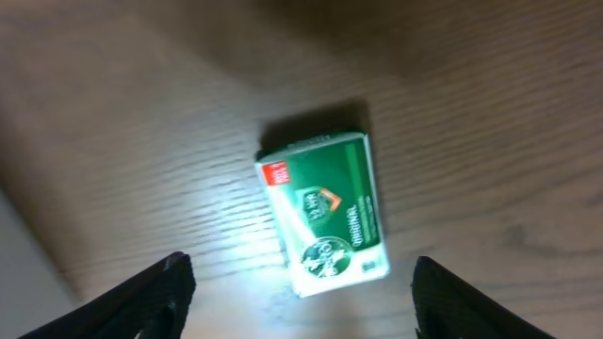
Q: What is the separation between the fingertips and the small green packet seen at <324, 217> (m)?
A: 0.063 m
